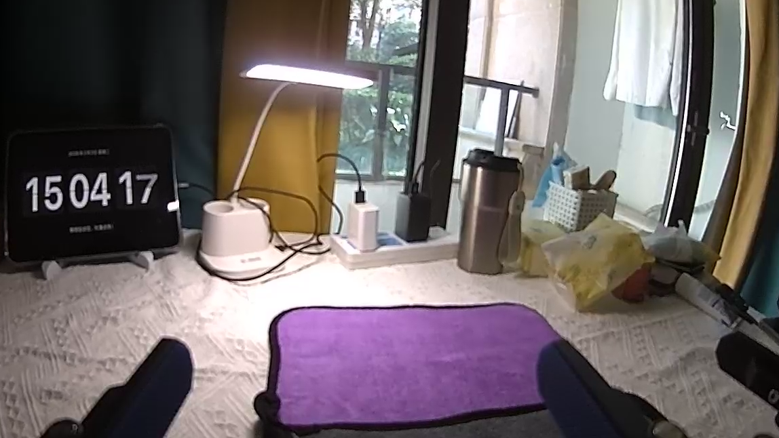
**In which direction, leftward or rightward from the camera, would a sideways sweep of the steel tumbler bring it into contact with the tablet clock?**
leftward

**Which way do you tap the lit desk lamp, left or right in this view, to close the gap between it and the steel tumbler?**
right

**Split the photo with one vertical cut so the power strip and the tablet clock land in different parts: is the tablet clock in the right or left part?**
left

